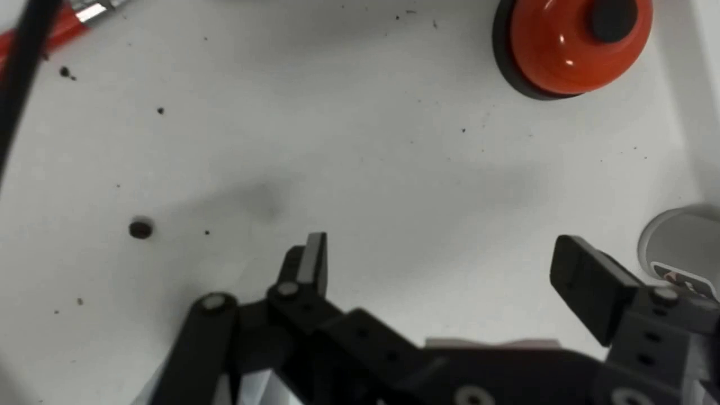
distance camera to the spot at pixel (170, 193) (cm):
22.5
the spot at pixel (303, 235) camera depth (cm):
24.0
the spot at pixel (694, 52) distance to camera (cm):
24.0
the spot at pixel (476, 320) distance from lens (cm):
27.2
the spot at pixel (516, 259) depth (cm):
26.4
lens-to-spot at pixel (365, 165) distance (cm):
23.6
distance between the spot at pixel (516, 259) and the spot at pixel (365, 165) (cm):
11.6
the spot at pixel (71, 219) distance from lens (cm):
22.1
